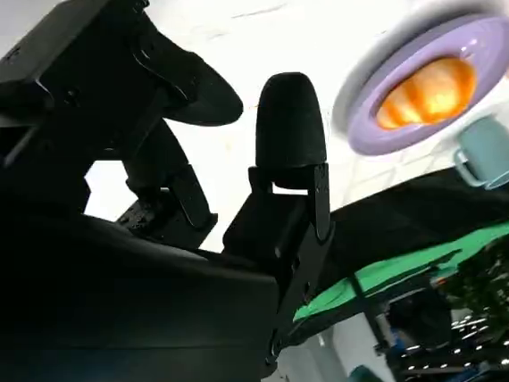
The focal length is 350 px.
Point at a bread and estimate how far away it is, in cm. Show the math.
Pixel: (438, 92)
Opposite edges: (416, 72), (436, 122)
Apparent span = √((436 - 416)² + (122 - 72)²) = 54 px
Real span ≈ 5.6 cm
Depth = focal length · real span / apparent span = 350 · 5.6 / 54 = 36.3 cm
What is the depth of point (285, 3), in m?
0.229
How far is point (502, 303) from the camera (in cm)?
304.8
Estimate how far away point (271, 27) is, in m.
0.241
